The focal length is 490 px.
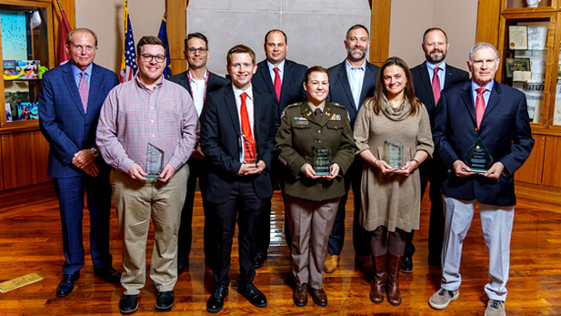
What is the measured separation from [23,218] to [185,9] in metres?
2.98

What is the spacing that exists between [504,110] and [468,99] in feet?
0.67

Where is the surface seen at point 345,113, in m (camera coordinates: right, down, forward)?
(0.39, -0.27, 2.97)

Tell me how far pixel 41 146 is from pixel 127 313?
310 cm

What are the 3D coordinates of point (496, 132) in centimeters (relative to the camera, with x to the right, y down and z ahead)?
(124, -15, 283)

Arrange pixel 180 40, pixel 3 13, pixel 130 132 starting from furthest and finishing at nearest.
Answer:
pixel 180 40 → pixel 3 13 → pixel 130 132

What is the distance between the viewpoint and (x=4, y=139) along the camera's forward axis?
4938 mm

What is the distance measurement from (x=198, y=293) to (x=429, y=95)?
6.68 feet

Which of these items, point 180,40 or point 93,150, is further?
point 180,40

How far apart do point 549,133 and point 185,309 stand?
4458 mm

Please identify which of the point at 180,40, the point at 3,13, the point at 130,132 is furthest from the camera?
the point at 180,40

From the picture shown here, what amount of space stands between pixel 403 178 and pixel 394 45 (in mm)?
3928

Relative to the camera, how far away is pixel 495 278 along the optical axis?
9.61ft

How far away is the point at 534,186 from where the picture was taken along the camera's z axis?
5637mm

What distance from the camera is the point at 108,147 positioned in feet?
8.95

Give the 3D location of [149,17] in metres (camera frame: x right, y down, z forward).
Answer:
(-1.60, -1.71, 6.02)

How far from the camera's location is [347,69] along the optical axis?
11.3 ft

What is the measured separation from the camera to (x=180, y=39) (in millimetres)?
5988

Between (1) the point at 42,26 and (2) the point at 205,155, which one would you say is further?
(1) the point at 42,26

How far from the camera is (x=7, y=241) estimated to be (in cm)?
412

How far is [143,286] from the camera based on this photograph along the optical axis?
2996 mm

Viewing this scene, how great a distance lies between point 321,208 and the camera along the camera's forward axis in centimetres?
296

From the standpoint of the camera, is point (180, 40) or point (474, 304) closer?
point (474, 304)
